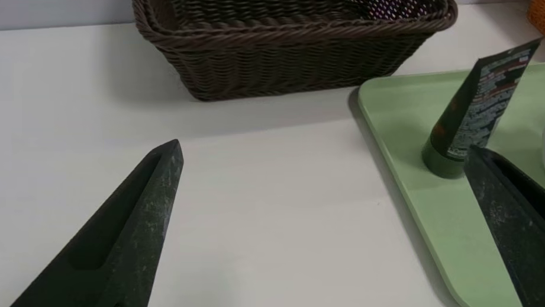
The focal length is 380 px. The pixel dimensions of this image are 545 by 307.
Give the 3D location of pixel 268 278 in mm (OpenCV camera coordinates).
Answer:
(-3, 93, 282)

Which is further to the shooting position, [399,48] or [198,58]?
[399,48]

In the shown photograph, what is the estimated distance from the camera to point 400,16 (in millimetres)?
427

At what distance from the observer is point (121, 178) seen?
33.7cm

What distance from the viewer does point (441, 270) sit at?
27.9 cm

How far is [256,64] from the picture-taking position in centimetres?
36.0

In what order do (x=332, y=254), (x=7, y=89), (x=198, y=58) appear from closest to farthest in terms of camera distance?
(x=332, y=254)
(x=198, y=58)
(x=7, y=89)

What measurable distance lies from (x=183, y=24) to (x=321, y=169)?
9.98 inches

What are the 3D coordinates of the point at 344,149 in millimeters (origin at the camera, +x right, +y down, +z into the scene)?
(70, -4, 369)

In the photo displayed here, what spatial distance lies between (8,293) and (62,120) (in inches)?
6.70

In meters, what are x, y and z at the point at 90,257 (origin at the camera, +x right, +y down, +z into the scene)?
(-0.037, 0.021, 0.078)

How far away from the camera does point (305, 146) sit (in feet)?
1.22

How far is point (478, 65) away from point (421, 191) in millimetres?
124

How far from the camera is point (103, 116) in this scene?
385mm

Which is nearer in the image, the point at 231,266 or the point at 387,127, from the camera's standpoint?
the point at 231,266

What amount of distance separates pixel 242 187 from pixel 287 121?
9.4cm

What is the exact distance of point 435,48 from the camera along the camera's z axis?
0.49 m

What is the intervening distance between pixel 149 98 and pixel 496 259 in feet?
1.17

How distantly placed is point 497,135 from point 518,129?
0.095ft

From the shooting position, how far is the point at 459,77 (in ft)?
1.44

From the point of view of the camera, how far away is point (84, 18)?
480 mm

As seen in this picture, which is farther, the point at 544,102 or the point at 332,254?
the point at 544,102

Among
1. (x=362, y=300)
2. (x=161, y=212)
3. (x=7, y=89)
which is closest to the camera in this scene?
(x=161, y=212)
